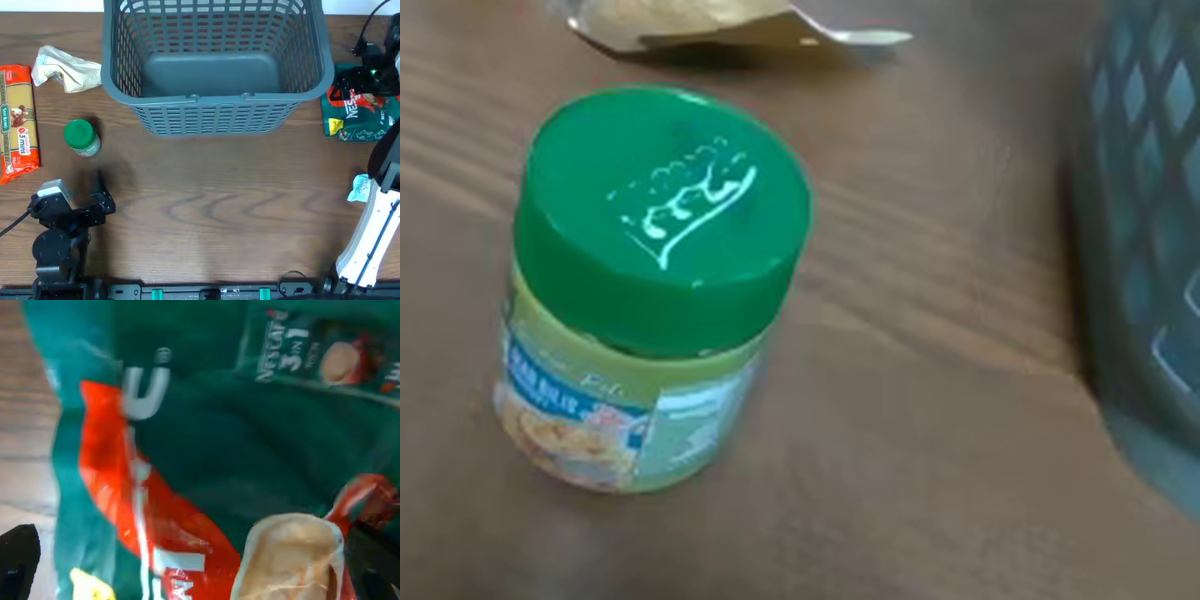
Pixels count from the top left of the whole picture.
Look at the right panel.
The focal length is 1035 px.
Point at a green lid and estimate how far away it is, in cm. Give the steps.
Pixel: (658, 280)
Edges: (525, 178), (794, 267)
Size in pixels = √((794 − 525)² + (267 − 178)²) = 283 px
True size ≈ 6.0 cm
Distance from the camera = focal length × true size / size in pixels = 1035 × 6.0 / 283 = 21.9 cm
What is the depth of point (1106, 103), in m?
0.38
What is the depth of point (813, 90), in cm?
42.8
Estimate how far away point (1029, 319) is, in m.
0.36
